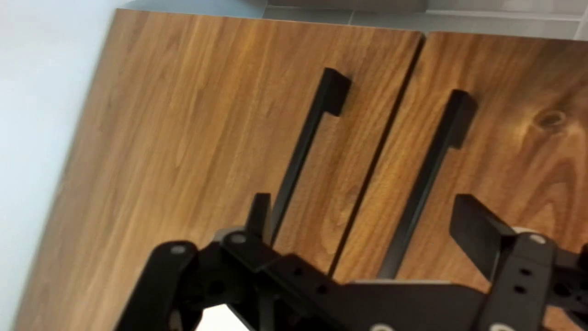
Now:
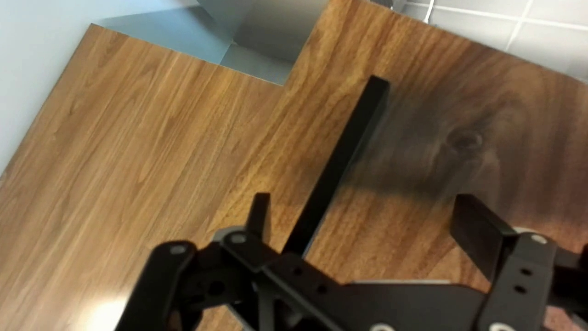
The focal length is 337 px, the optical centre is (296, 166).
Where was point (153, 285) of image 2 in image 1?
on the gripper
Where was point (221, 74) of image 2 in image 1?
[245, 28]
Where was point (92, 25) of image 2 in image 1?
[117, 10]
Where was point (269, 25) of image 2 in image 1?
out of view
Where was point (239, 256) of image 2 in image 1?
on the gripper
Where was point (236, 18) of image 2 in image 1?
out of view
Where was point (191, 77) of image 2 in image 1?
[215, 39]
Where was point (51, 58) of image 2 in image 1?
[85, 53]
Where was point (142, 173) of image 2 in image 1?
[178, 155]
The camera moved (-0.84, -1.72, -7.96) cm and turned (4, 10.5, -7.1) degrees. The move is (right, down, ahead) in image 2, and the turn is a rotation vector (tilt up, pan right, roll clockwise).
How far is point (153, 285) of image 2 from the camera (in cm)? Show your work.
Same point in image 1: it moves with the camera, so can't triangulate
Depth by eye ≈ 9.1 cm
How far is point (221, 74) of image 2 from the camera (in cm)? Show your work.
Same point in image 1: (245, 28)
Lens distortion: small
Without the rotation = (245, 28) rotated by (-4, -10.5, 7.1) degrees = (198, 41)
Shift in y = 41 − 74 = -33 px
Pixels from centre = 41 − 166 = -125 px
Depth = (focal length × move down − pixels from centre × move ahead) / shift = (337 × (-1.72) − (-125) × (-7.96)) / (-33) = (-579.64 − 995) / (-33) = -1574.64 / (-33) = 47.7 cm
